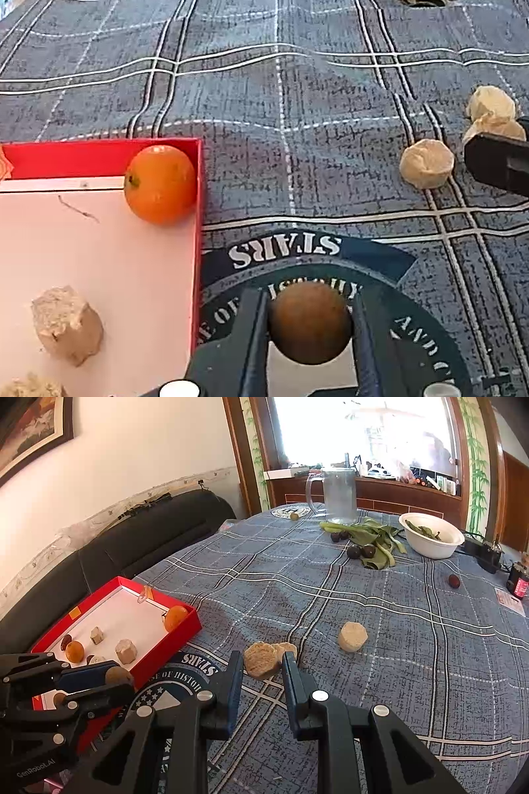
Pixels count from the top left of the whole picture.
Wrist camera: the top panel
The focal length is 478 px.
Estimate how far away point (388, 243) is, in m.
0.210
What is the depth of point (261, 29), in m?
0.349
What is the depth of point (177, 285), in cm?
19.1
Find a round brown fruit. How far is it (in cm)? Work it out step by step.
Position in the image: (310, 322)
Endpoints: (310, 281), (310, 365)
Span in the image = 365 - 281 = 84 px
Real span ≈ 2.1 cm
Depth = focal length * real span / span in the image = 478 * 2.1 / 84 = 12.0 cm
